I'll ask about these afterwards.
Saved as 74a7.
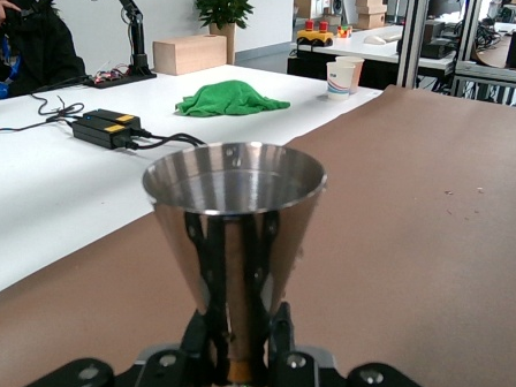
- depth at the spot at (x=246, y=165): 137 mm
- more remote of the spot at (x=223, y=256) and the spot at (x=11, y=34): the spot at (x=11, y=34)
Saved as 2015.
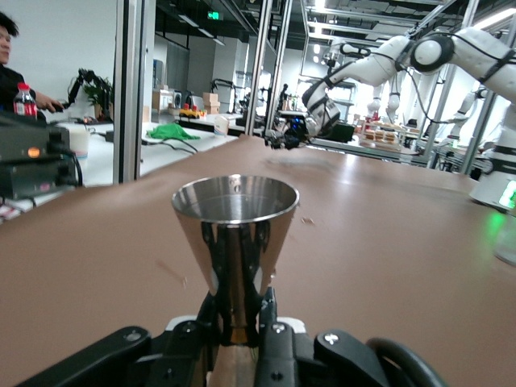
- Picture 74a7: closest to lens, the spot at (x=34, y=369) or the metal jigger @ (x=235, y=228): the metal jigger @ (x=235, y=228)
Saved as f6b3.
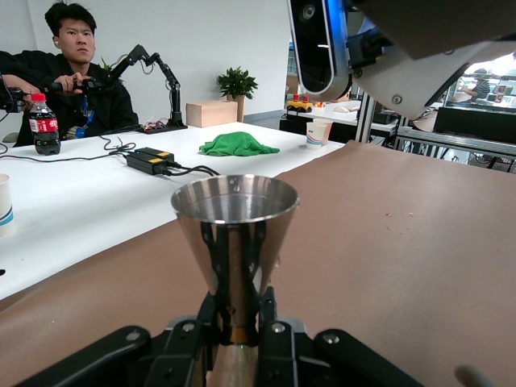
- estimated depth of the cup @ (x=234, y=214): 134 mm
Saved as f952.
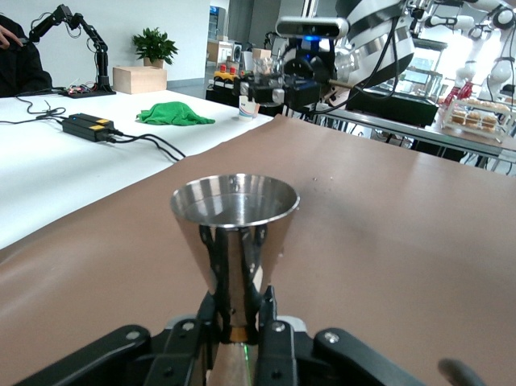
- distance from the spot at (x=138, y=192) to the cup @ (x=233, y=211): 471 mm
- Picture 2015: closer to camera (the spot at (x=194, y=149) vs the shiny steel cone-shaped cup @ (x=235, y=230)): the shiny steel cone-shaped cup @ (x=235, y=230)
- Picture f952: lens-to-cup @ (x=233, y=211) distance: 134 mm
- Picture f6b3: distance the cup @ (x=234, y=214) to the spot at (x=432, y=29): 100 mm
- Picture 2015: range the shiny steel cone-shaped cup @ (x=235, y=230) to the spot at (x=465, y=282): 504 mm
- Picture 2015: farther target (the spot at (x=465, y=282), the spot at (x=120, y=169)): the spot at (x=120, y=169)
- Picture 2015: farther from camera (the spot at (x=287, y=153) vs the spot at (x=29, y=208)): the spot at (x=287, y=153)
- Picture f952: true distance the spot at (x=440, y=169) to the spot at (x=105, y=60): 1271 mm
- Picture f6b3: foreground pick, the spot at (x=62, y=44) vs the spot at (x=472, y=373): the spot at (x=472, y=373)
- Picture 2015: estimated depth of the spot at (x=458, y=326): 362 mm
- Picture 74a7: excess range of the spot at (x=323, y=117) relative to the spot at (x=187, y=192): 813 mm
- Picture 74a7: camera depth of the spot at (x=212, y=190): 134 mm
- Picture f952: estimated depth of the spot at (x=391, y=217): 637 mm
